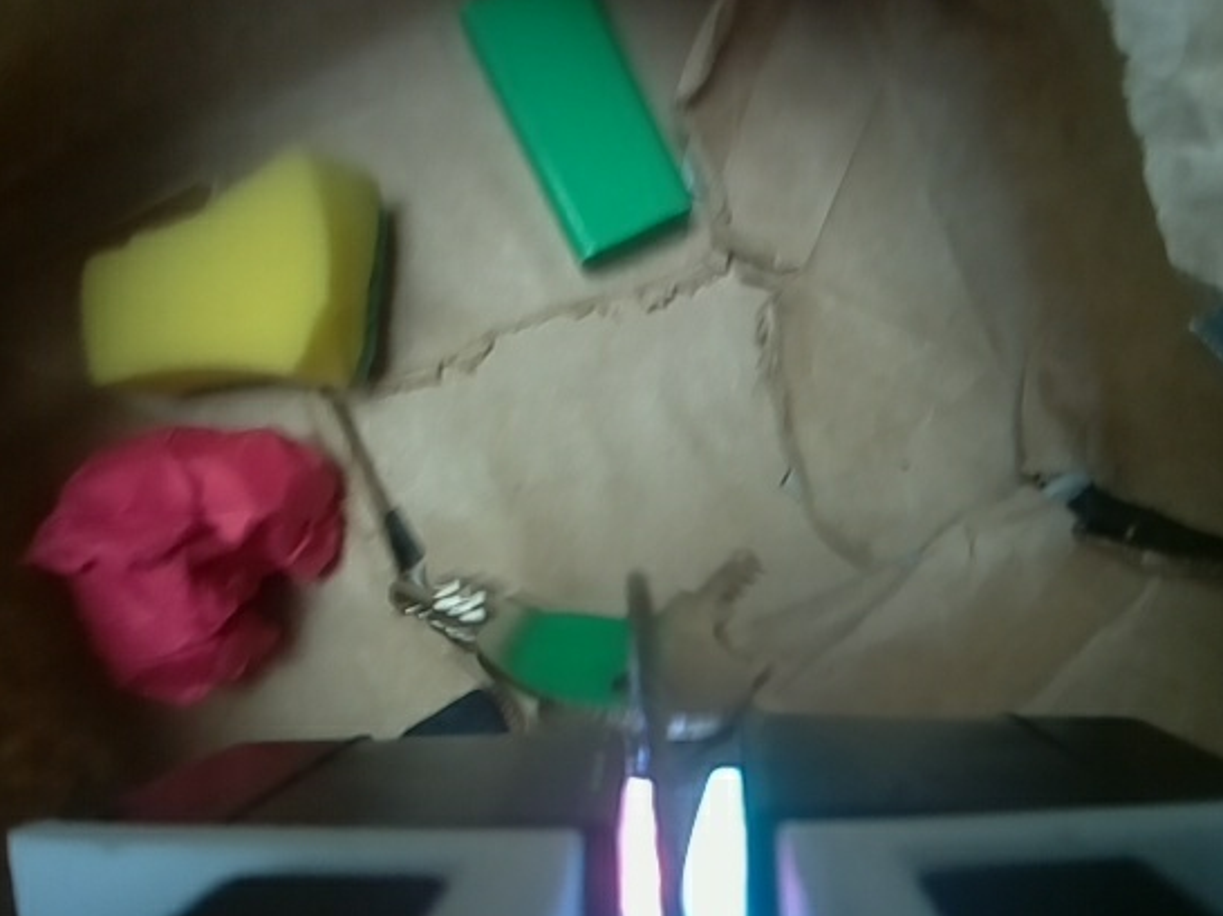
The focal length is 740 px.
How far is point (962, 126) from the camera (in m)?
0.17
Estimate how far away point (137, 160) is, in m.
0.16
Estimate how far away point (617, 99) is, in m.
0.16
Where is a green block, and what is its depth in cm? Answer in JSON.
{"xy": [545, 45], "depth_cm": 15.8}
